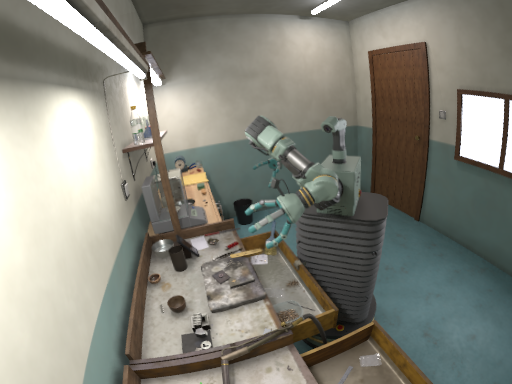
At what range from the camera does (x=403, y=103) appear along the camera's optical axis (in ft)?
7.916

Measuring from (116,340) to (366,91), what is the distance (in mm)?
3616

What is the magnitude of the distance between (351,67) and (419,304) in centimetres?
310.6

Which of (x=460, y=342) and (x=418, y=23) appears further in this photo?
(x=418, y=23)

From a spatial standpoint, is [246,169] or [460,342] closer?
[460,342]

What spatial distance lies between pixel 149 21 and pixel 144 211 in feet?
7.243

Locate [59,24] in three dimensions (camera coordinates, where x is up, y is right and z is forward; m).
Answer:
(0.511, -0.600, 0.459)

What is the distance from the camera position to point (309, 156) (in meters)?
3.335

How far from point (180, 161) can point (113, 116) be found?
1.427m

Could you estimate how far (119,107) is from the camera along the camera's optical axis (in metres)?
1.188

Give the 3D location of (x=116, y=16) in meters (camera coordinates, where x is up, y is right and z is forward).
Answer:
(1.103, -0.877, 1.105)

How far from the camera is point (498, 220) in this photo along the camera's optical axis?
1.487 metres

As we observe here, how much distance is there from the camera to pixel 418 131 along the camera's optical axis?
230.8cm

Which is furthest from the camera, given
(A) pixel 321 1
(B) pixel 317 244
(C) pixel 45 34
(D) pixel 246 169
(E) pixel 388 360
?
(D) pixel 246 169

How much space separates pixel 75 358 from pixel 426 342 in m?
1.838

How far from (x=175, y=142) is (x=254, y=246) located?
75.09 inches

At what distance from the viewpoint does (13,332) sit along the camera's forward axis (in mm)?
210

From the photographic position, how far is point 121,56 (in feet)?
1.638

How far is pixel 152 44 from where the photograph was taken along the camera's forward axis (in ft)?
7.596

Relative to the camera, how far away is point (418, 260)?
193.6cm

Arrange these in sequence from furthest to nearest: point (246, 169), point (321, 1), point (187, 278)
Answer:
point (246, 169), point (321, 1), point (187, 278)

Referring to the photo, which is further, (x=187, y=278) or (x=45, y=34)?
(x=187, y=278)

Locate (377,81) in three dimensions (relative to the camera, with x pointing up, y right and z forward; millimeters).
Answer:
(1428, 1570, 2716)
